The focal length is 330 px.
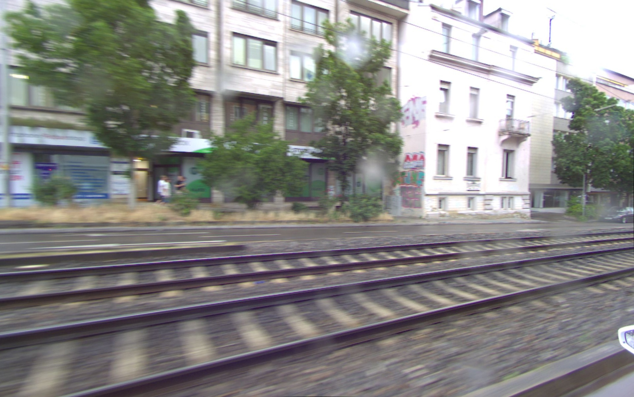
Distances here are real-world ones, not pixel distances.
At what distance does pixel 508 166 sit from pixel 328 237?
2369cm

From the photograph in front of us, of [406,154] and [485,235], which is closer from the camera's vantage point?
[485,235]

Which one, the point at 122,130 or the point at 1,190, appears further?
the point at 1,190

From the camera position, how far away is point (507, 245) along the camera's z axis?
1066 cm

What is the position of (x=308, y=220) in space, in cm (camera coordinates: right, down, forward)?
(-56, 94, 1655)

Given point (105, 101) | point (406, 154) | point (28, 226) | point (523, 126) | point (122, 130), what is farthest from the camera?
point (523, 126)

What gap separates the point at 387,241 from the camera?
10.0 m

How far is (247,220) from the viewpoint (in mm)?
14956

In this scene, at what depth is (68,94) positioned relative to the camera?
11.8m

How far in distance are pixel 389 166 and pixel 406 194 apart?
2914 mm

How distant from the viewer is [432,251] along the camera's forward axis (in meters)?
8.78

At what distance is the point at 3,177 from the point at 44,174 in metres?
4.39

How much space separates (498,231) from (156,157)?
61.1 ft

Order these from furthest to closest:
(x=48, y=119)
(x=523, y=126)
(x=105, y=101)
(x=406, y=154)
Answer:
(x=523, y=126)
(x=406, y=154)
(x=48, y=119)
(x=105, y=101)

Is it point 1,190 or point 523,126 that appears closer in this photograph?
point 1,190

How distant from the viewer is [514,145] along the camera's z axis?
27.0 meters

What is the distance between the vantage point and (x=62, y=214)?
472 inches

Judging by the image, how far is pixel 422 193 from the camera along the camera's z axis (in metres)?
22.7

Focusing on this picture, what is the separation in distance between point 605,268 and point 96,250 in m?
10.9

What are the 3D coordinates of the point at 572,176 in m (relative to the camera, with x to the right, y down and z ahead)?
(24.63, -2.31, 31.63)

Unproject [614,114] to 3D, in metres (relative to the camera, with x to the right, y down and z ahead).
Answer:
(26.74, -7.54, 29.47)

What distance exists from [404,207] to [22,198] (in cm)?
2142

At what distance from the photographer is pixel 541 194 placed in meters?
43.4
